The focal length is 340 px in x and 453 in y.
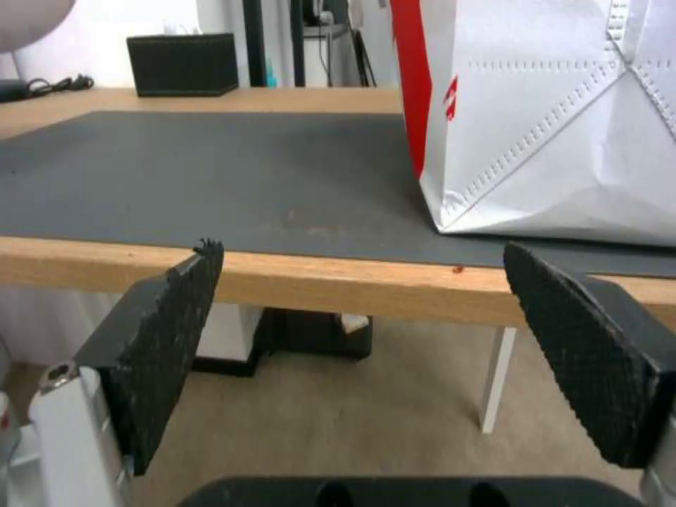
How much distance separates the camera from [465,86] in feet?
0.804

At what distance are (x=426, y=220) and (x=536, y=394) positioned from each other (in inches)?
46.86

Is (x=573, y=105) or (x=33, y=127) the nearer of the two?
(x=573, y=105)

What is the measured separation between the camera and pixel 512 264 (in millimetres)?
123

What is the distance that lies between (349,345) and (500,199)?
1.125 meters

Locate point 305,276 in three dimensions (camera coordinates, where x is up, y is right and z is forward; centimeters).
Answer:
(-1.2, -2.7, 26.3)

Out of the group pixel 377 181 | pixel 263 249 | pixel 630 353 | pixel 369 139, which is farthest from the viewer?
pixel 369 139

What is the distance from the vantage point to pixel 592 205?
250 mm

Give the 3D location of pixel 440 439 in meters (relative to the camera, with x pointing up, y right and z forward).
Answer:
(-0.447, 0.324, 1.111)

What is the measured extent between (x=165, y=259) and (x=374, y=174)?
0.232 meters

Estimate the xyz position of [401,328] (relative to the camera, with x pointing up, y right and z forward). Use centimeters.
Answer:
(-23.8, 26.1, 148.5)

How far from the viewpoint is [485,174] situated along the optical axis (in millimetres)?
260

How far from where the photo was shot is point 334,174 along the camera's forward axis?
0.403m

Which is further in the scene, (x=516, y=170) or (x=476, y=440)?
(x=476, y=440)

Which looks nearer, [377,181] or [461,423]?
[377,181]

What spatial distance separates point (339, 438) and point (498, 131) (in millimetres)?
1013

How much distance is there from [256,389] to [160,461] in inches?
13.32

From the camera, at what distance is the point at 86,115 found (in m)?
0.660

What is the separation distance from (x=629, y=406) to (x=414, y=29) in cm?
25.0

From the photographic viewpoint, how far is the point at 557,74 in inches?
9.03

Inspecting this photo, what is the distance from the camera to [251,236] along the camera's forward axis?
11.86 inches

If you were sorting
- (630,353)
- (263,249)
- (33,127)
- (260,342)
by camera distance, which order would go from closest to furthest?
1. (630,353)
2. (263,249)
3. (33,127)
4. (260,342)

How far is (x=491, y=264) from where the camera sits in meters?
0.261
